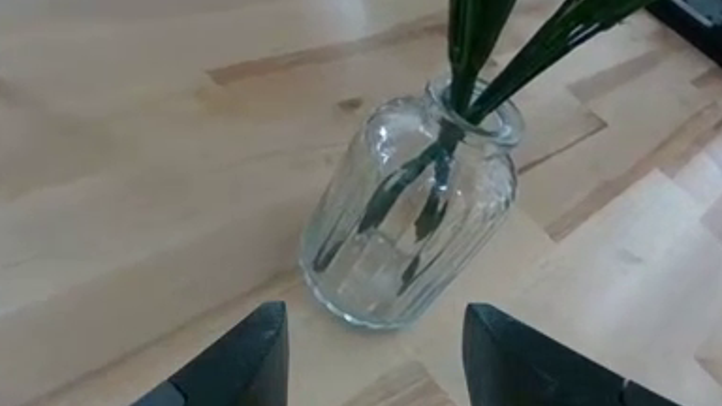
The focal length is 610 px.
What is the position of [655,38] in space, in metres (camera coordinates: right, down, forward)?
(0.292, -0.164, 0.630)

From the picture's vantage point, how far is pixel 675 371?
11.91 inches

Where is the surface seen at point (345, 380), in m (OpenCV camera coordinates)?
(-0.006, 0.066, 0.224)

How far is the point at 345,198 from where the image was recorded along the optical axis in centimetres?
21.6

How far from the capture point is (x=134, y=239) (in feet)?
0.744

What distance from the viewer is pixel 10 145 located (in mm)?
232

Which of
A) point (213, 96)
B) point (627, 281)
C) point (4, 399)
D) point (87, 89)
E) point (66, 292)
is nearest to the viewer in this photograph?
point (4, 399)

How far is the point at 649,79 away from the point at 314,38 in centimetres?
32.9

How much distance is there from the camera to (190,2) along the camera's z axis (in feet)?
1.135

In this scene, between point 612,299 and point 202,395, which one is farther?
point 612,299

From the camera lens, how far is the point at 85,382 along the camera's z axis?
18.5 cm

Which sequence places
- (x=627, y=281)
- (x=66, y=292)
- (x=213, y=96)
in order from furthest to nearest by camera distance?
(x=627, y=281), (x=213, y=96), (x=66, y=292)

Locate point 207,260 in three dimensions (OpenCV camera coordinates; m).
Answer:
(-0.060, 0.022, 0.235)

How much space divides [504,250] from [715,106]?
37.4 centimetres

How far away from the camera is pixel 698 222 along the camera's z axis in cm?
41.2

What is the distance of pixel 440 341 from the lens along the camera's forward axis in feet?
0.838

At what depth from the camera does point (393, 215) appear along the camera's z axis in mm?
205

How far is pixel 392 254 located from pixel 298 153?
10.3 centimetres

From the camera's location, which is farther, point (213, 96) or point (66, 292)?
point (213, 96)

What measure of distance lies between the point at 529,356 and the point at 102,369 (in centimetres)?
15.4

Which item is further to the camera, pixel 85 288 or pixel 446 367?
pixel 446 367

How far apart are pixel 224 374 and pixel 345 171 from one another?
0.483ft

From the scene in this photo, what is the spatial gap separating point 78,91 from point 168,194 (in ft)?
0.223
